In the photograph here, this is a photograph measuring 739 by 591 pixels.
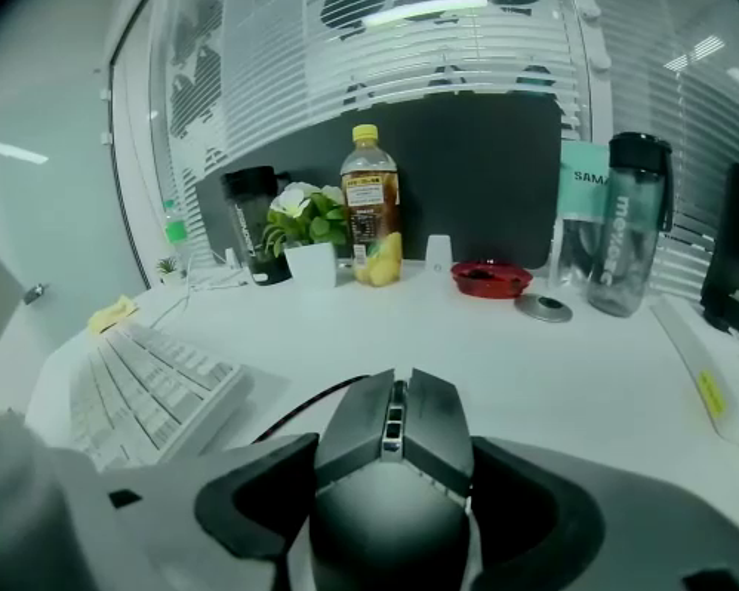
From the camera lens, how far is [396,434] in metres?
0.08

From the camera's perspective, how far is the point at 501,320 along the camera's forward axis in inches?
7.60

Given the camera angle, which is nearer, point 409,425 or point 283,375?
point 409,425

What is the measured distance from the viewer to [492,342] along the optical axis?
166 millimetres

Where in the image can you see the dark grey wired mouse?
(394, 486)

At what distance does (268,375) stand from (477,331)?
181 mm

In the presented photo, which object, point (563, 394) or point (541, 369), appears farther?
point (541, 369)

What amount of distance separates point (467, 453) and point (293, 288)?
1.084 ft

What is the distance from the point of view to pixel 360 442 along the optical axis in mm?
78

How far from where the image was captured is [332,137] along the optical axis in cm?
32.4

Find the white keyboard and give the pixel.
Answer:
(145, 382)

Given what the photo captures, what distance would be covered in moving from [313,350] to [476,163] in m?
0.30

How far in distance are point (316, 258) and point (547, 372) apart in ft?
0.94

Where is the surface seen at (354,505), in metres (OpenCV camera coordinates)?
(-0.008, 0.075, 0.060)

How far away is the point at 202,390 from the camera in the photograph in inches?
4.54

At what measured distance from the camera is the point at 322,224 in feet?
0.92

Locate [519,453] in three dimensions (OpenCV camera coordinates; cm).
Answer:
(5.4, 5.8, 5.9)

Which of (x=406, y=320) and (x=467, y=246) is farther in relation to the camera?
(x=467, y=246)

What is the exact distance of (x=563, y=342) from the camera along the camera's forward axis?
5.83 inches
